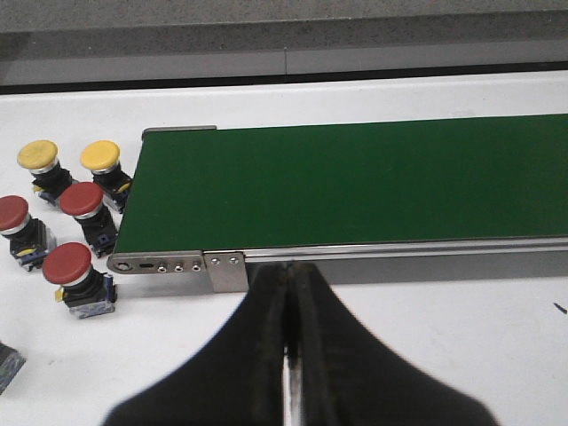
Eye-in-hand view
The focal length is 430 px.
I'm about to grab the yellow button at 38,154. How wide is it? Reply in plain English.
Maybe 3.7 cm.
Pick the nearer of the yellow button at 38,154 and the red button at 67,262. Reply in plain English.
The red button sits closer.
